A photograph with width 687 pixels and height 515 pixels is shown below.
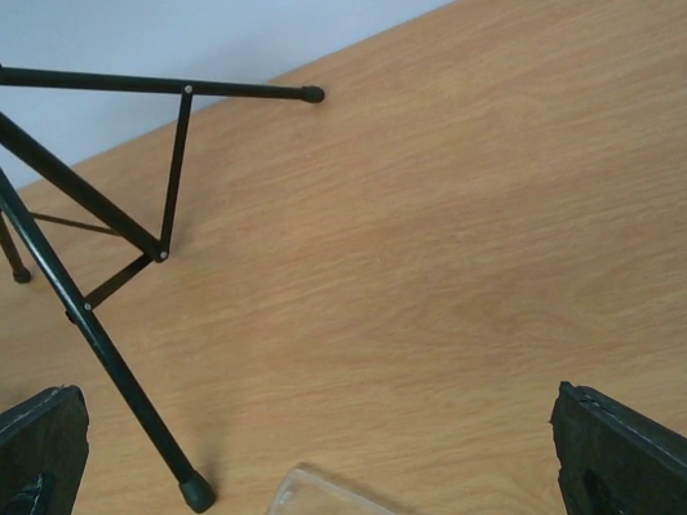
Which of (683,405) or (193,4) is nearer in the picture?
(683,405)

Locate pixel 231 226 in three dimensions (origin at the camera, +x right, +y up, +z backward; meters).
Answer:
(-0.110, 0.031, -0.493)

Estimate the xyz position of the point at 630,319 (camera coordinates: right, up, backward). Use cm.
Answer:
(17.1, -3.7, -31.2)

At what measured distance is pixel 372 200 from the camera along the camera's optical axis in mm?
440

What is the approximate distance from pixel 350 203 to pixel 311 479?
0.735 feet

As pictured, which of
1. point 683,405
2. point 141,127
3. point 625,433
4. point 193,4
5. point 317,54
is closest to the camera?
point 625,433

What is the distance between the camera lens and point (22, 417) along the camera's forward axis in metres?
0.076

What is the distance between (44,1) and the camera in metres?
0.505

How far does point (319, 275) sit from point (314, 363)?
0.247 feet

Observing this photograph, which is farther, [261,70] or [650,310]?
[261,70]

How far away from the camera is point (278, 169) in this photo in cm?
50.9

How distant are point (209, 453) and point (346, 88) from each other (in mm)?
375

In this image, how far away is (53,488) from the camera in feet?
0.272

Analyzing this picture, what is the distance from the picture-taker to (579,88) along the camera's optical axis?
414 mm

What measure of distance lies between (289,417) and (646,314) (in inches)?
9.39

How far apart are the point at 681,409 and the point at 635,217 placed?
124mm

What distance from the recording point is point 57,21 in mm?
523

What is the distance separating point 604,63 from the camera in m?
0.416

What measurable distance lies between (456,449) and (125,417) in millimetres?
276

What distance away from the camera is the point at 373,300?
389mm

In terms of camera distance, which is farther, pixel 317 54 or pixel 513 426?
pixel 317 54

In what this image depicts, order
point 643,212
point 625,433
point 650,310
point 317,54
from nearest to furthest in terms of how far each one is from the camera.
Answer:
point 625,433 → point 650,310 → point 643,212 → point 317,54

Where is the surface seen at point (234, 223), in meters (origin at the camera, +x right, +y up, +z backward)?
(-0.108, 0.033, -0.494)
